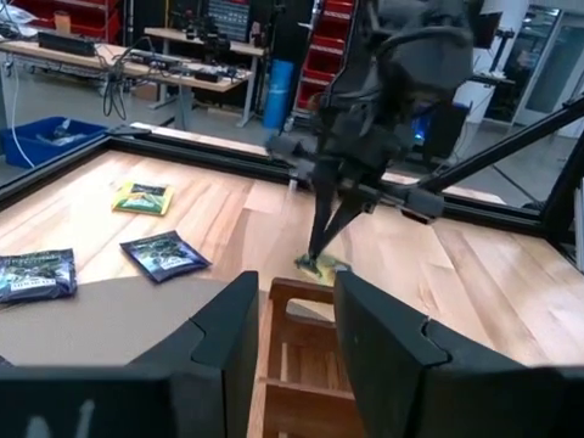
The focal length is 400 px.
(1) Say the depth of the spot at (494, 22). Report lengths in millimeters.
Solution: roughly 3414 mm
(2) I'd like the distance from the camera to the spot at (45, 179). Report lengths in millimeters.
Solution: roughly 479 mm
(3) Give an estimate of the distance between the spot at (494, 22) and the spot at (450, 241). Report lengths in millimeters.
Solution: roughly 3608 mm
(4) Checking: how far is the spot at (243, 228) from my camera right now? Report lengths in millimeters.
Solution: roughly 485 mm
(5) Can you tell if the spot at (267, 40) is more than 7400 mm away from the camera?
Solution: no
